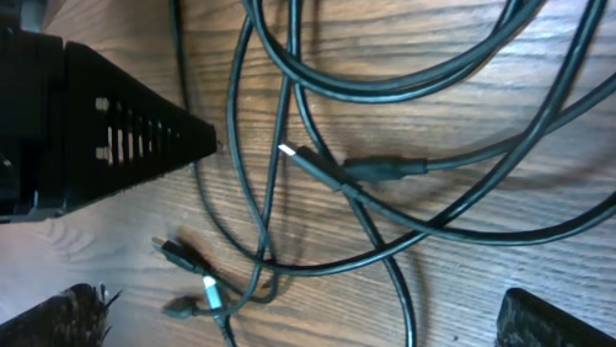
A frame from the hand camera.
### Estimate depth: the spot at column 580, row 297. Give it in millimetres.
142 mm

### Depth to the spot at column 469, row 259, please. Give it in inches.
6.4 in

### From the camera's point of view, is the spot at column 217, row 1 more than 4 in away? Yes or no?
Yes

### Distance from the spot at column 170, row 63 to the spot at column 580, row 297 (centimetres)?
23.3 cm

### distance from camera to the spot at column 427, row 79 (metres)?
0.152 m

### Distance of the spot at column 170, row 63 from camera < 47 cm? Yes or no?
Yes

